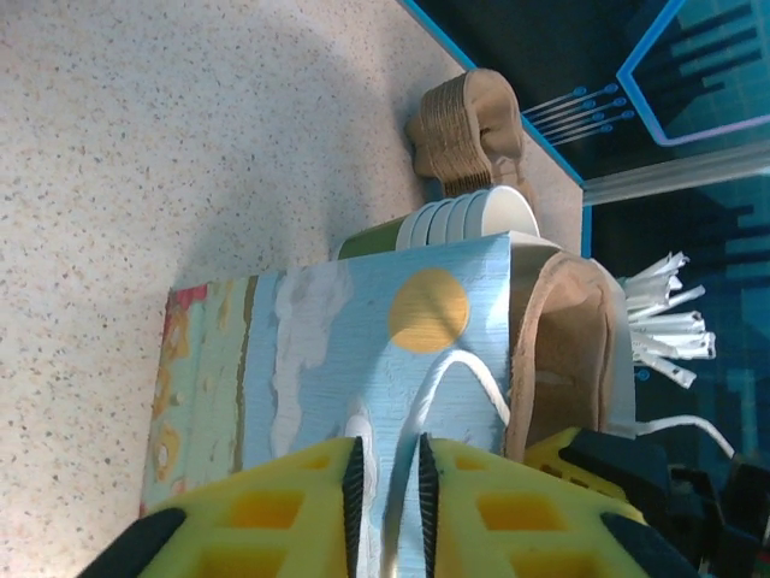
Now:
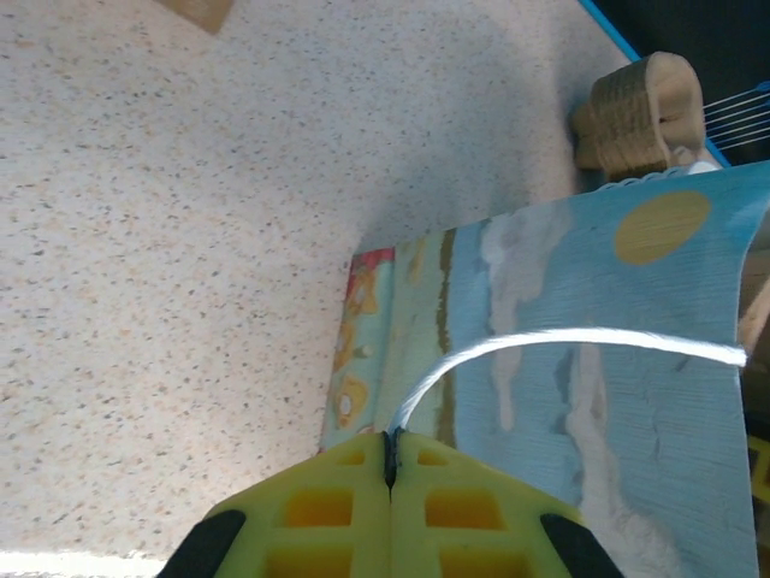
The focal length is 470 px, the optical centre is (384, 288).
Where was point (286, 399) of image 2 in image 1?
[108, 460]
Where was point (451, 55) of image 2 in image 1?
[273, 73]
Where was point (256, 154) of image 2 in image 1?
[40, 199]
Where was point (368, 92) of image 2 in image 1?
[178, 118]
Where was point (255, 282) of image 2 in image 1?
[54, 341]
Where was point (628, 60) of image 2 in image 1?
[460, 68]
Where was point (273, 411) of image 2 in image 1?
[93, 476]
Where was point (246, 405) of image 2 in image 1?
[55, 477]
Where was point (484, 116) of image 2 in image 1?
[314, 133]
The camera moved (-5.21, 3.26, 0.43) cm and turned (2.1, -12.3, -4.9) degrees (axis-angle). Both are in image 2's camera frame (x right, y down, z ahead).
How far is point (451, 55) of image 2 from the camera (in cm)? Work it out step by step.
Match in image 1: (273, 73)
Lens distortion: small
Corrected for the turn = (273, 73) rotated by (-2.1, 12.3, 4.9) degrees = (394, 94)
Shift in x = 394 - 451 = -57 px
Pixels from centre = 394 - 384 = 10 px
Depth = (focal length · move right - pixels from centre · move ahead) / shift = (470 · (-5.21) - 10 · 0.43) / (-57) = (-2448.7 - 4.3) / (-57) = -2453 / (-57) = 43.0 cm
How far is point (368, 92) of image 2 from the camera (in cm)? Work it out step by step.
Match in image 1: (178, 118)
Lens distortion: small
Corrected for the turn = (178, 118) rotated by (-2.1, 12.3, 4.9) degrees = (304, 136)
Shift in x = 304 - 368 = -64 px
Pixels from centre = 304 - 384 = -80 px
Depth = (focal length · move right - pixels from centre · move ahead) / shift = (470 · (-5.21) - (-80) · 0.43) / (-64) = (-2448.7 - (-34.4)) / (-64) = -2414.3 / (-64) = 37.7 cm
